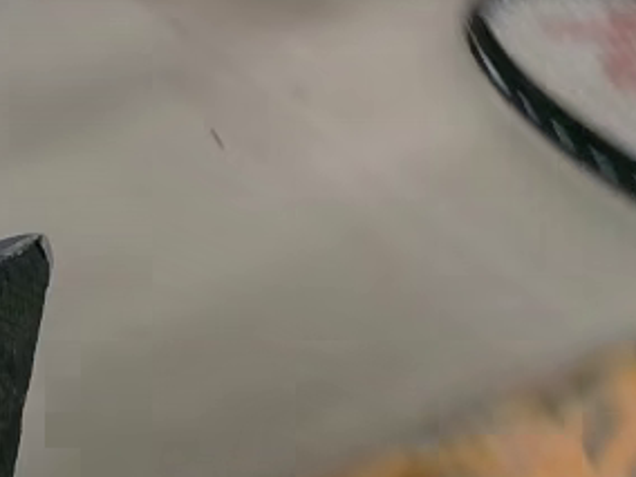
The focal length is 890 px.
Which is closer to where the photo was taken from, the point at (x=25, y=330) or the point at (x=213, y=48)?
=> the point at (x=25, y=330)
300 mm — is the point at (x=475, y=97) closer than that to the camera? Write 1 for yes and 0 for no.
=> 0
Distance of the point at (x=3, y=395) from the lens?
=> roughly 88 mm
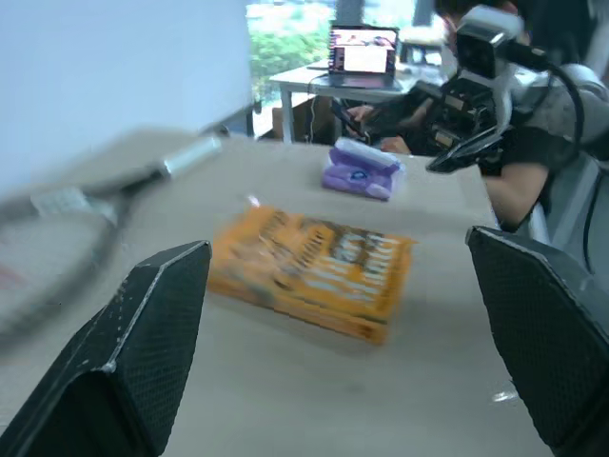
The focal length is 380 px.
Which is closer to where the photo was taken from, the point at (x=124, y=256) or the point at (x=468, y=92)?
=> the point at (x=468, y=92)
93 mm — is the point at (x=98, y=335) closer than that to the camera? Write 1 for yes and 0 for no.
=> 1
Distance of the point at (x=323, y=307) from the lens?
=> roughly 344 mm
